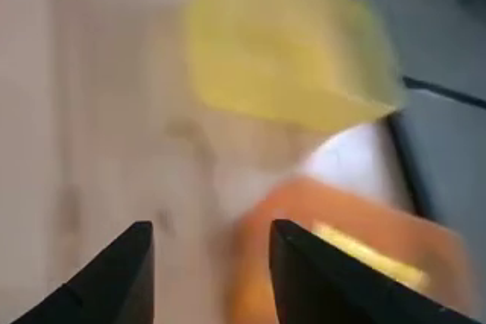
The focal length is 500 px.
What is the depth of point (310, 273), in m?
0.09
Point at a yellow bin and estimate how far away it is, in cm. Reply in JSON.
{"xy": [290, 58], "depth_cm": 49.1}
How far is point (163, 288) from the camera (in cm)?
32.3
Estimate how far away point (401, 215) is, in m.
0.37
